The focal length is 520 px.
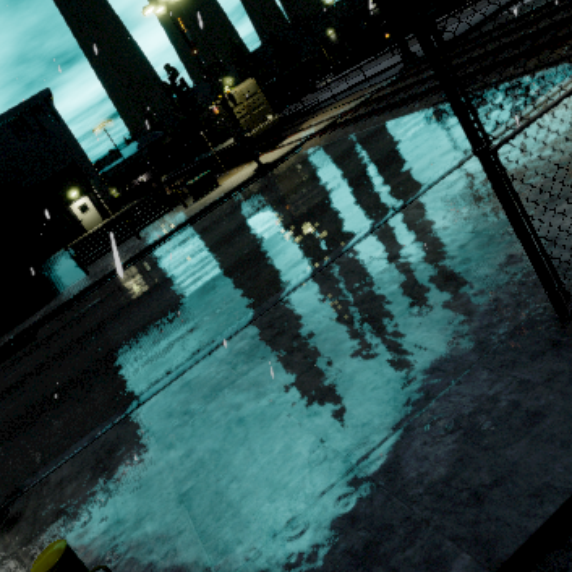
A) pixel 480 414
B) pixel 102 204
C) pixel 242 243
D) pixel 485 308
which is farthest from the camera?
pixel 102 204

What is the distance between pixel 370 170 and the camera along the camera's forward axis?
13256 millimetres

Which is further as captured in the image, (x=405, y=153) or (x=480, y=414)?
(x=405, y=153)

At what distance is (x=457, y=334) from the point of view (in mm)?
4854

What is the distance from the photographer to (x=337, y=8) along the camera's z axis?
6499 cm

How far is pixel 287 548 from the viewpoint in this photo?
12.0 feet

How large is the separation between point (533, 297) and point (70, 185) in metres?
38.2

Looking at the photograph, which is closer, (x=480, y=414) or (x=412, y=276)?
(x=480, y=414)

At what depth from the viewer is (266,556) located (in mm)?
3697

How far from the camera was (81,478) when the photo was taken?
6.07 meters

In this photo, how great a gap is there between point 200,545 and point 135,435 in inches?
101

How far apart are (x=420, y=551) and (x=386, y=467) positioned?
73 cm

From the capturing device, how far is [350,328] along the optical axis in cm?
596

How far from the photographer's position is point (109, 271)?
2174cm

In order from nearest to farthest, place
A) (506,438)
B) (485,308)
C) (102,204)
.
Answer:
(506,438) → (485,308) → (102,204)

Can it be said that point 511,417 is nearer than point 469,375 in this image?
Yes

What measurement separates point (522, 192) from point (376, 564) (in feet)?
16.5

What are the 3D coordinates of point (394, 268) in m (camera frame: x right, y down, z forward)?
(1.30, -0.25, 6.74)

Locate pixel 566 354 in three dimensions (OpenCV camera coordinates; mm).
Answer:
(1908, 451, 4018)

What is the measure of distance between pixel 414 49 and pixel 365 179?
93.5 ft

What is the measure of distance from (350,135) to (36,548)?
17.9 metres

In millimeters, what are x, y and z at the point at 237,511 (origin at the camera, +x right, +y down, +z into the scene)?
(-415, 1774, 4237)

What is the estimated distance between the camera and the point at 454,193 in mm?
7941
